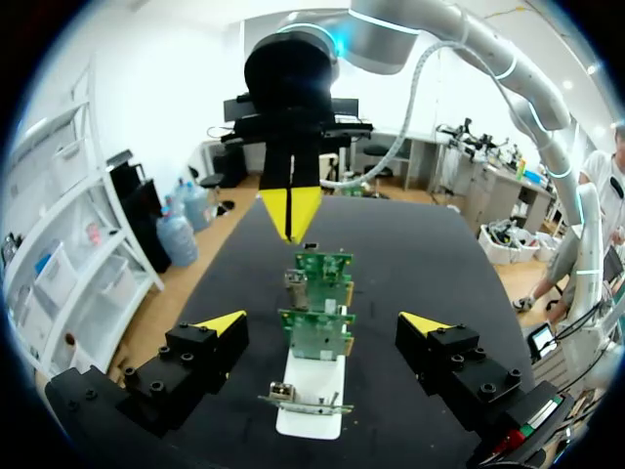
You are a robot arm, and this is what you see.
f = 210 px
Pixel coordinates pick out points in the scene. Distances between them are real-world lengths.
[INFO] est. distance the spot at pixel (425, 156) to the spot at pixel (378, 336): 268.5 cm
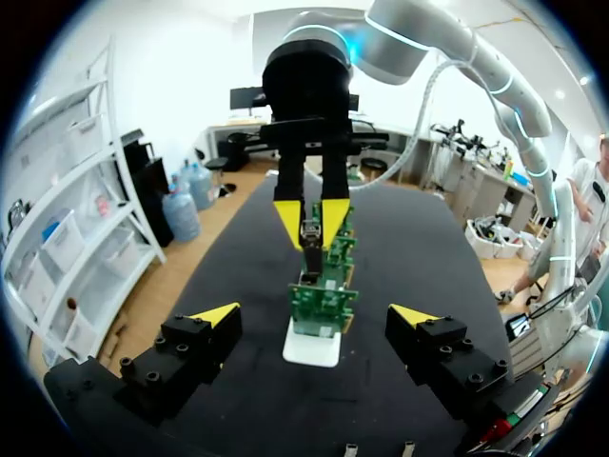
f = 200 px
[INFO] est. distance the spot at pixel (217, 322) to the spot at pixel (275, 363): 22.3 cm
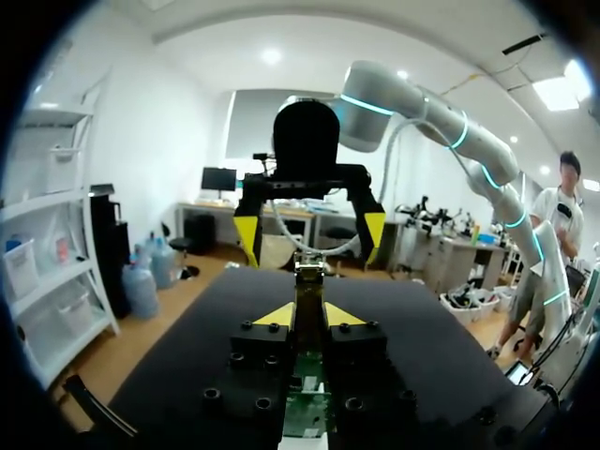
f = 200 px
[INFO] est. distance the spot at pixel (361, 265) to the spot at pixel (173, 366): 273.8 cm
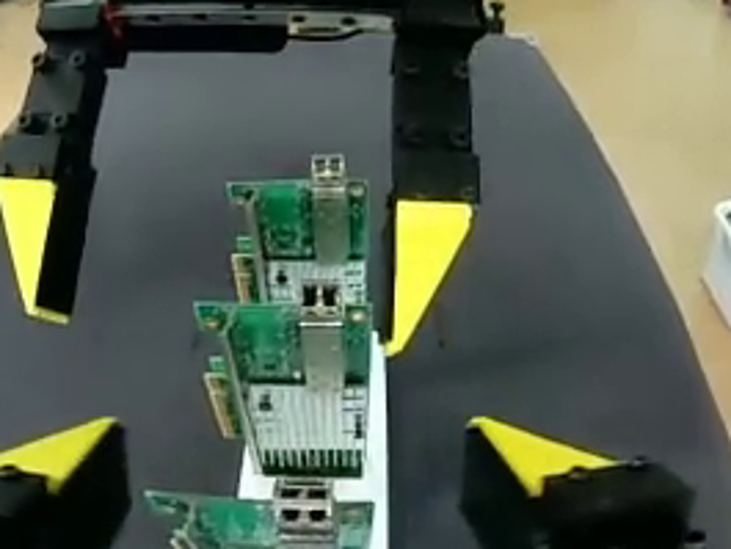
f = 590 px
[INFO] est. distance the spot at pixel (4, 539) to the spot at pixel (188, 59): 75.9 cm
